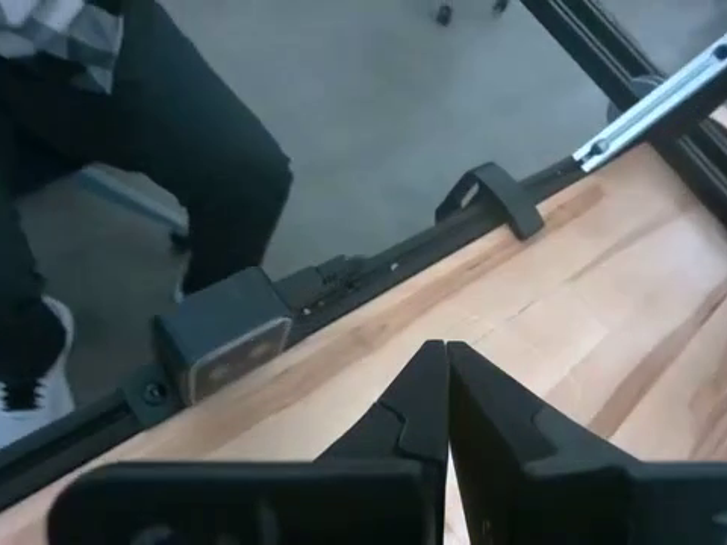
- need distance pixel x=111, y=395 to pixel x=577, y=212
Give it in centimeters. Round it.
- 32cm.
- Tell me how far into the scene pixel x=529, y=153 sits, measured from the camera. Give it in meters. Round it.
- 1.73m.
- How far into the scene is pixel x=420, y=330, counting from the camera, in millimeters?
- 269mm.
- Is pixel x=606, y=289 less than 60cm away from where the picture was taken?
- Yep.
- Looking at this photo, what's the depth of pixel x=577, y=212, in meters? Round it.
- 0.36m.
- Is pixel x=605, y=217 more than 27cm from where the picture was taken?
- Yep.
